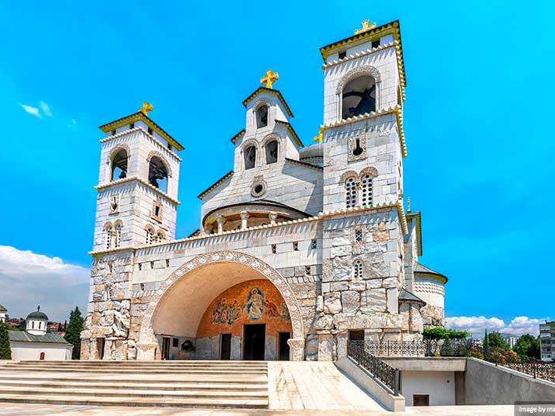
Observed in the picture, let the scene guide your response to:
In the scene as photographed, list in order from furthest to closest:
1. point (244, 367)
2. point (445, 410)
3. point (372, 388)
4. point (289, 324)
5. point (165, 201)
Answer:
1. point (165, 201)
2. point (289, 324)
3. point (244, 367)
4. point (372, 388)
5. point (445, 410)

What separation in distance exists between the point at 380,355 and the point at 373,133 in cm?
920

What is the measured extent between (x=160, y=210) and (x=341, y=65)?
44.2 feet

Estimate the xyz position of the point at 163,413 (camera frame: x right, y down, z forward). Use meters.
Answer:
(-2.22, 4.00, 9.40)

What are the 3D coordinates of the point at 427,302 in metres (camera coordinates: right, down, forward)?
(8.95, 5.61, 28.47)

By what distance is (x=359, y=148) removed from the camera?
68.5 ft

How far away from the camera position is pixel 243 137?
27.6 metres

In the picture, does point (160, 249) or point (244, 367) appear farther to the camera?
point (160, 249)

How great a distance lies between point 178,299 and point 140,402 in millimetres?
13278

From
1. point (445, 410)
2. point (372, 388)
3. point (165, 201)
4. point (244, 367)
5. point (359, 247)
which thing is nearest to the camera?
point (445, 410)

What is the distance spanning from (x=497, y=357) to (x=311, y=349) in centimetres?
687

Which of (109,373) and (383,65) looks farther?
(383,65)

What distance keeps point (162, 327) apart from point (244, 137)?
11.3 metres

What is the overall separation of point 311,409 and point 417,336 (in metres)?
9.28

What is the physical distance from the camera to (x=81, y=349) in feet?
82.1

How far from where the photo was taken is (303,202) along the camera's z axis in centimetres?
2448

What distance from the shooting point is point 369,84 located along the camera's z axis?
24.4 metres

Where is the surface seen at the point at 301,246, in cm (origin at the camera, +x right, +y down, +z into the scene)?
(105, 167, 2071)

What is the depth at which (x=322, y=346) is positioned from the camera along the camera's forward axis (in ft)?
61.9

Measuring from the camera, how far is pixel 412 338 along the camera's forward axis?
18.0 meters

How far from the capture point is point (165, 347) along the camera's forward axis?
24.3 m

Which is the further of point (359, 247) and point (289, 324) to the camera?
point (289, 324)

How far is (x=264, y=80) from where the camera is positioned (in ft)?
92.1
